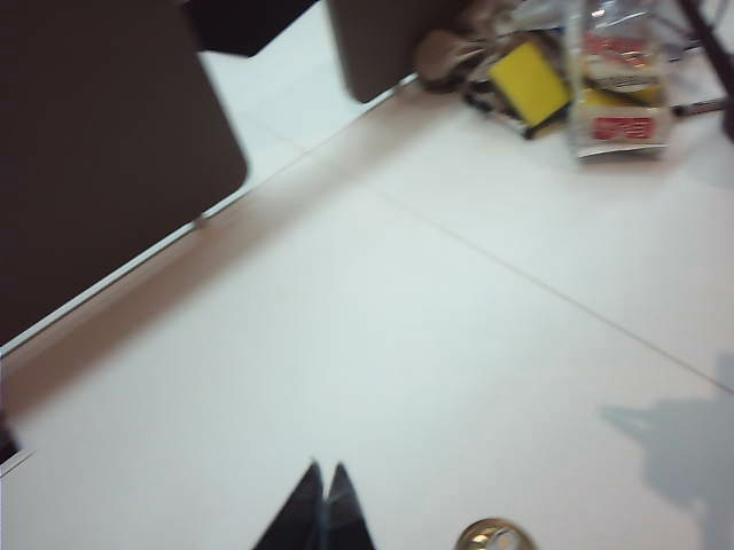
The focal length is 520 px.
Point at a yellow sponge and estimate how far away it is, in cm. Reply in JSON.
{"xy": [523, 75], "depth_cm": 74.1}
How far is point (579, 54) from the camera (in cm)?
67.5
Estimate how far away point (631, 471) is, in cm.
44.4
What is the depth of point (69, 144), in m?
0.547
